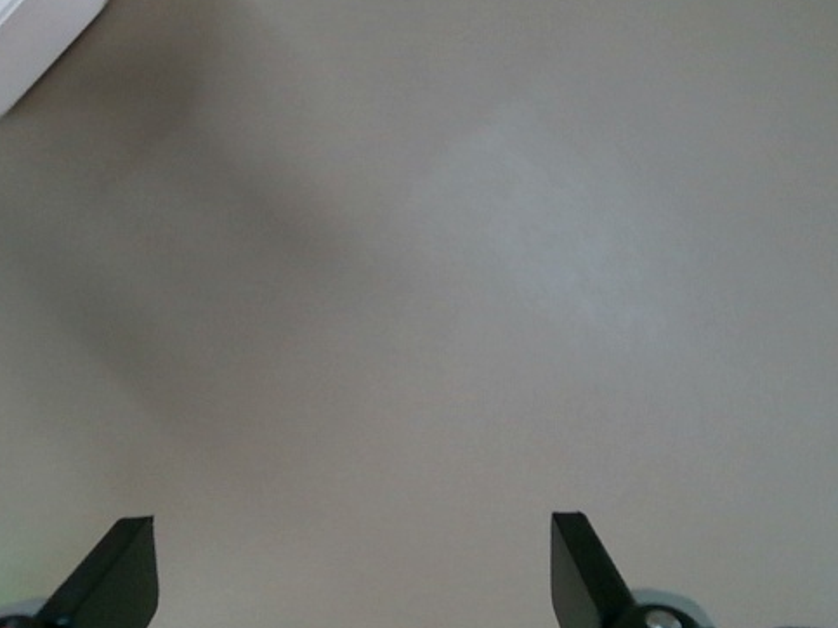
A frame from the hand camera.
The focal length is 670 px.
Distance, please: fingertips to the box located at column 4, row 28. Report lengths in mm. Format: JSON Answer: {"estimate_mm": 429}
